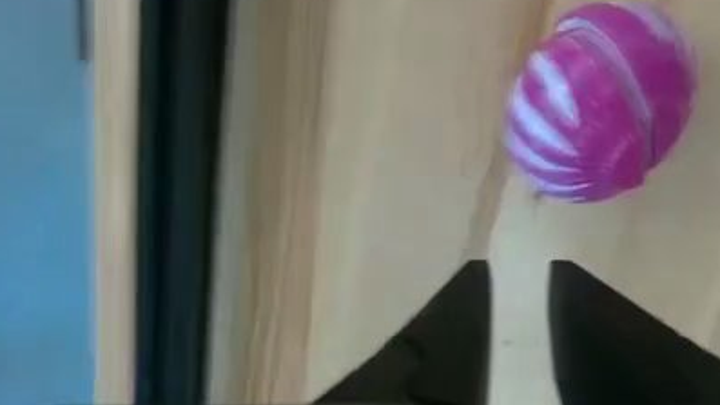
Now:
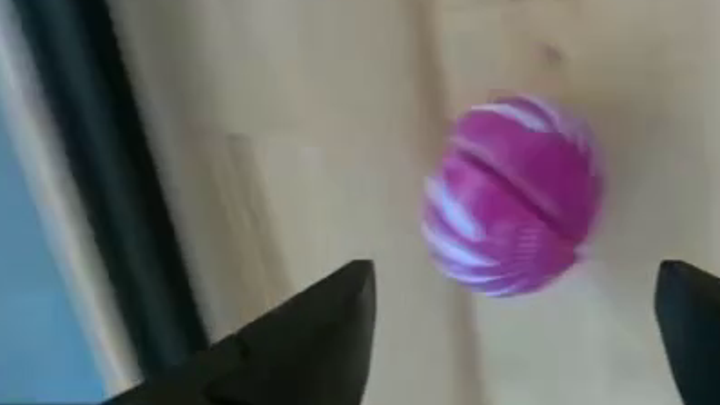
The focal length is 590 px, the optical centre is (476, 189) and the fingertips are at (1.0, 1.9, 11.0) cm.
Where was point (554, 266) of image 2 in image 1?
[624, 180]
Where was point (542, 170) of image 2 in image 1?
[653, 80]
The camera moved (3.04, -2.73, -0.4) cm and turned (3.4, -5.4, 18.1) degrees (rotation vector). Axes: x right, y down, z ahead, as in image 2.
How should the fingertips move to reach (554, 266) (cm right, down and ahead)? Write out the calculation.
Same point in image 1: (624, 180)
Lens distortion: small
Without the rotation = (624, 180) rotated by (-3.4, 5.4, -18.1) degrees = (679, 159)
Shift in x = 679 - 554 = 125 px
Pixels from centre = 679 - 476 = 203 px
Depth = (focal length × move right - pixels from centre × move ahead) / shift = (590 × 3.04 - 203 × (-0.4)) / 125 = (1793.6 - (-81.2)) / 125 = 1874.8 / 125 = 15.0 cm
Right of the camera = (x - centre x) × depth / focal length = (554 - 476) × 15.0 / 590 = 2.0 cm
Down from the camera = (y - centre y) × depth / focal length = (266 - 189) × 15.0 / 590 = 2.0 cm
Offset = (right, down, depth) - fingertips = (2.0, 2.0, 15.0) - (1.0, 1.9, 11.0) = (1.0, 0.1, 4.0) cm
Between the fingers? no
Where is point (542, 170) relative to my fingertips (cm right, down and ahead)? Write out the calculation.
Same point in image 1: (653, 80)
Lens distortion: small
Without the rotation = (653, 80) rotated by (-3.4, 5.4, -18.1) degrees = (674, 53)
Shift in x = 674 - 542 = 132 px
Pixels from centre = 674 - 476 = 198 px
Depth = (focal length × move right - pixels from centre × move ahead) / shift = (590 × 3.04 - 198 × (-0.4)) / 132 = (1793.6 - (-79.2)) / 132 = 1872.8 / 132 = 14.2 cm
Right of the camera = (x - centre x) × depth / focal length = (542 - 476) × 14.2 / 590 = 1.6 cm
Down from the camera = (y - centre y) × depth / focal length = (170 - 189) × 14.2 / 590 = -0.5 cm
Offset = (right, down, depth) - fingertips = (1.6, -0.5, 14.2) - (1.0, 1.9, 11.0) = (0.6, -2.4, 3.2) cm
Between the fingers? no
